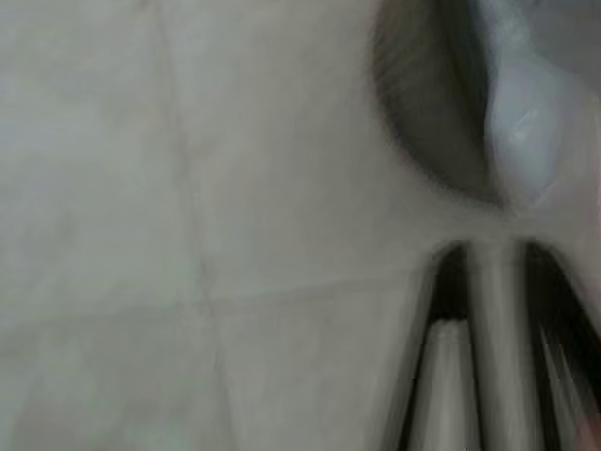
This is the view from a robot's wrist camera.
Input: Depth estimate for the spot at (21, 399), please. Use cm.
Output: Estimated at 47.5 centimetres.
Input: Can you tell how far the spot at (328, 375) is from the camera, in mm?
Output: Roughly 488 millimetres from the viewpoint.
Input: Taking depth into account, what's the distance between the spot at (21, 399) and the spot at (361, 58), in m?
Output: Approximately 0.309 metres.
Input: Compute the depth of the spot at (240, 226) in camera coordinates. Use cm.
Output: Estimated at 47.8 centimetres.
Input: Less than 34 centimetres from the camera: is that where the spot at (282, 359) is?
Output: no
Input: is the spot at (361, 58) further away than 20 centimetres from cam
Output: yes
